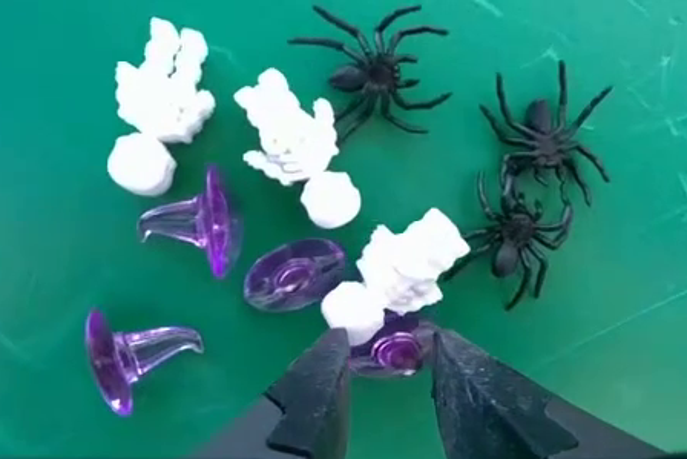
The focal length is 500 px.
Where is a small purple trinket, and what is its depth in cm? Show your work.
Pixel: (198, 221)
Opposite edges: (178, 203), (228, 269)
Size in the image = √((228 − 178)² + (269 − 203)²) = 83 px
Physical size ≈ 1.9 cm
Distance = focal length × physical size ÷ size in the image = 500 × 1.9 ÷ 83 = 11.4 cm
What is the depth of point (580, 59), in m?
0.117
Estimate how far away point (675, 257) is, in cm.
12.5
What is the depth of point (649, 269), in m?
0.125
